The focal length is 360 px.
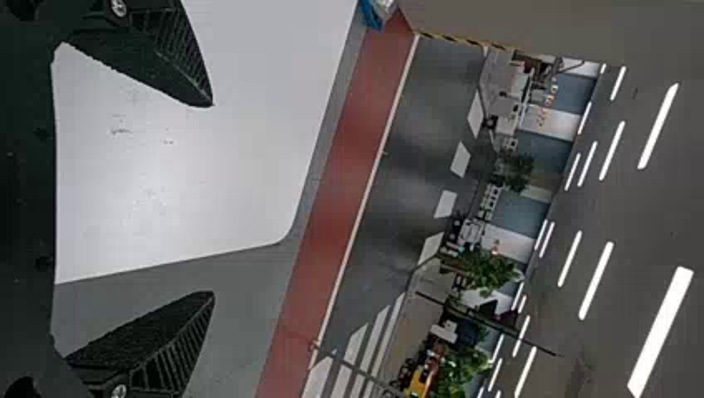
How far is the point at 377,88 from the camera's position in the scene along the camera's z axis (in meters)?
2.672

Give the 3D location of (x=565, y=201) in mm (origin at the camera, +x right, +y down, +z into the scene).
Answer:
(6066, 119, 10452)

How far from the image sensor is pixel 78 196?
0.971 feet

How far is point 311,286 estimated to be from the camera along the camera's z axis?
9.107ft

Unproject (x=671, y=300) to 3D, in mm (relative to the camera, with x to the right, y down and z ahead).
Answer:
(2805, 926, 3191)

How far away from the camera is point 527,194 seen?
13019 mm

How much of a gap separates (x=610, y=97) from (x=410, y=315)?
316.93 inches

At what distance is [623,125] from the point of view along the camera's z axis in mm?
7460

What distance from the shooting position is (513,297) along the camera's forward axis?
12.412 metres

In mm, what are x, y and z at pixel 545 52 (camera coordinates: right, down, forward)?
(1327, -1027, 2525)

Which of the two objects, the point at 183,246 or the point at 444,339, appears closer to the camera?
the point at 183,246

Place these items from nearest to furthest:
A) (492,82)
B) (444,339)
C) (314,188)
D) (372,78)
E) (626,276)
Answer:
(314,188) → (372,78) → (626,276) → (492,82) → (444,339)

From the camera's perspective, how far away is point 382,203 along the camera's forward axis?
3.639 meters

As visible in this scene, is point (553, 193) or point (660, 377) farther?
point (553, 193)

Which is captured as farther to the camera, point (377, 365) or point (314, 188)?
point (377, 365)

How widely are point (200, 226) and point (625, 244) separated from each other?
5.977 metres

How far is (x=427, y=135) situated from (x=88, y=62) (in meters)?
4.245

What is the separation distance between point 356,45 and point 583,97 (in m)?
12.474

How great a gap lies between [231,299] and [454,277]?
344.28 inches

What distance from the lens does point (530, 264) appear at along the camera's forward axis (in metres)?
12.756

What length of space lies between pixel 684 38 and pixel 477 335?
11.015m

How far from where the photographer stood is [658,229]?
159.78 inches

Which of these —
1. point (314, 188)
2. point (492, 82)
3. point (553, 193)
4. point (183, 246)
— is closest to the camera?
point (183, 246)
